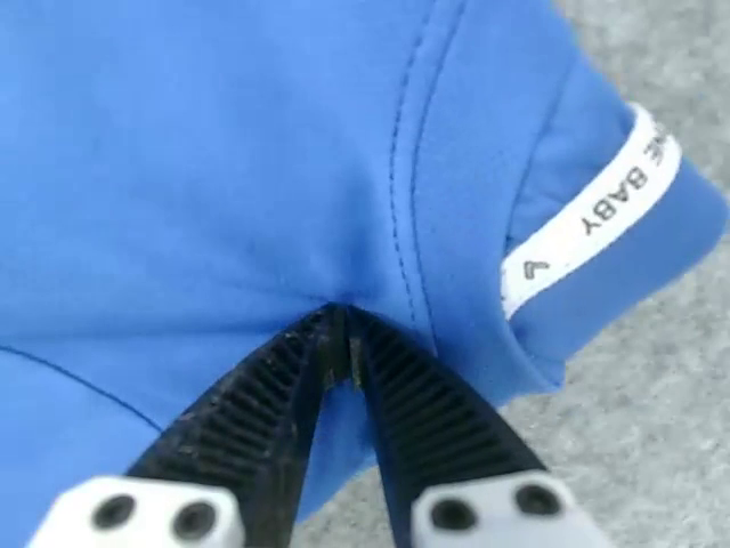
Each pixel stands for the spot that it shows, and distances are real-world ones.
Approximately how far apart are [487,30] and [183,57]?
0.185 feet

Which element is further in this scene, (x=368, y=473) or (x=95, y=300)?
(x=368, y=473)

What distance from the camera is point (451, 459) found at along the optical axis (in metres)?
0.09

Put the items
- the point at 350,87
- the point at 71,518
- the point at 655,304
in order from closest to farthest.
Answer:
1. the point at 71,518
2. the point at 350,87
3. the point at 655,304

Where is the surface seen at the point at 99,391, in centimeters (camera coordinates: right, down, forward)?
(-5.9, 2.8, 11.9)

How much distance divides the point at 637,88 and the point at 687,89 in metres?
0.01

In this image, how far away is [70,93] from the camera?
0.09m

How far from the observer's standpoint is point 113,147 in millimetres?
99

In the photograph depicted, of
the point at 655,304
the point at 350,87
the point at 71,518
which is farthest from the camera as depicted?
the point at 655,304

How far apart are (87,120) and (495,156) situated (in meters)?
0.08

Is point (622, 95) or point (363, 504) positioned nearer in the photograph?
point (622, 95)

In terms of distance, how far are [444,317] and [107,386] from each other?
7.8 centimetres

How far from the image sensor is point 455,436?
89 millimetres

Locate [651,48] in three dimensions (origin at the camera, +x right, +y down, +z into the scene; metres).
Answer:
(0.058, -0.043, 0.103)

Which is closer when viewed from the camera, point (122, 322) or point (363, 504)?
point (122, 322)

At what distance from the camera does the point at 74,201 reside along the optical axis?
10.2 cm

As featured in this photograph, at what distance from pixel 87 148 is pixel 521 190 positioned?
0.281ft

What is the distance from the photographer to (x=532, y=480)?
0.252 ft

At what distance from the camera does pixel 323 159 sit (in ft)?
0.34

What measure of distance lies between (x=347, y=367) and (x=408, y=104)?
0.06 metres

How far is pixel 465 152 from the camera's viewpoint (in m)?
0.10

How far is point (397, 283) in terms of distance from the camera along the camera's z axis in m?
0.12

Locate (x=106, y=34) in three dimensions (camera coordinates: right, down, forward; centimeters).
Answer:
(-4.4, -4.1, 9.1)
